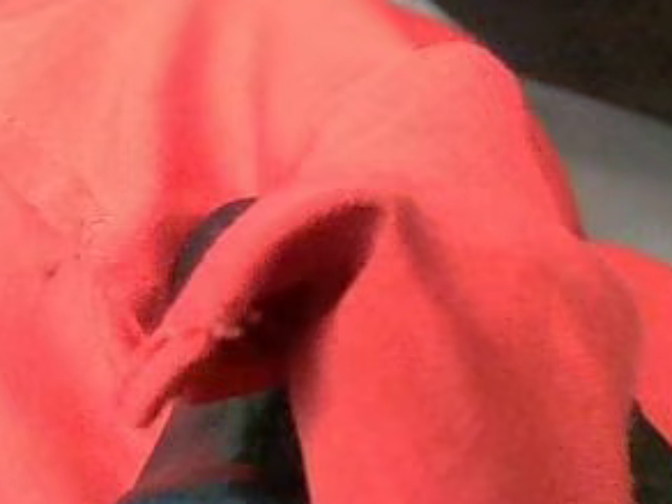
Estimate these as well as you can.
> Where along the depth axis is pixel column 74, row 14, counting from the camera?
About 13.8 cm from the camera.
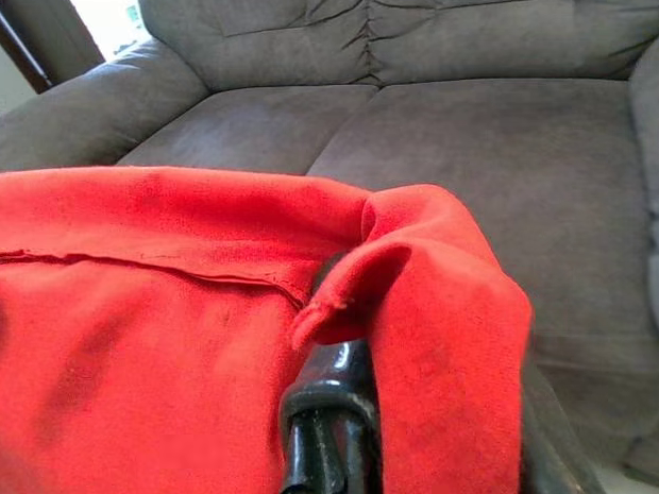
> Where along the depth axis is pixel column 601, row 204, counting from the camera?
About 48.1 cm from the camera.
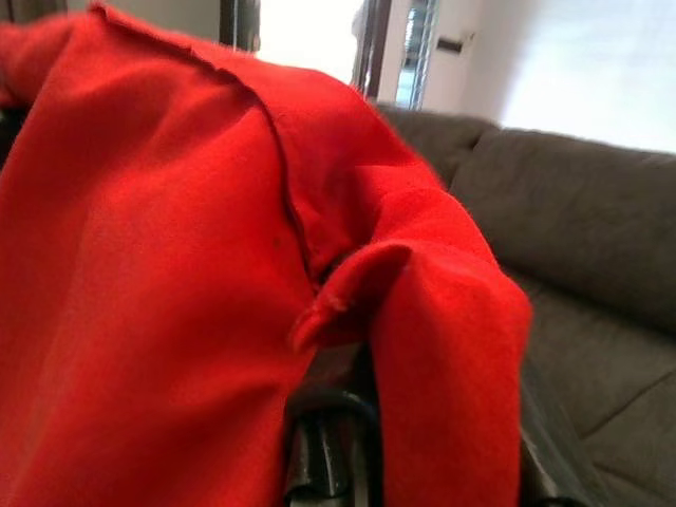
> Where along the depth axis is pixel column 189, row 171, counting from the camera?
About 8.9 cm from the camera.
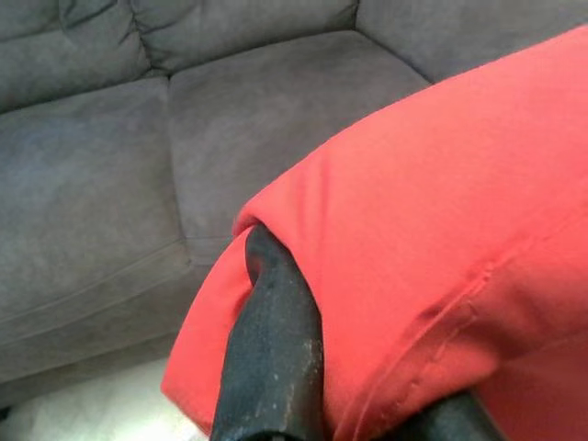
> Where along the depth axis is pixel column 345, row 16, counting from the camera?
About 82.5 cm from the camera.
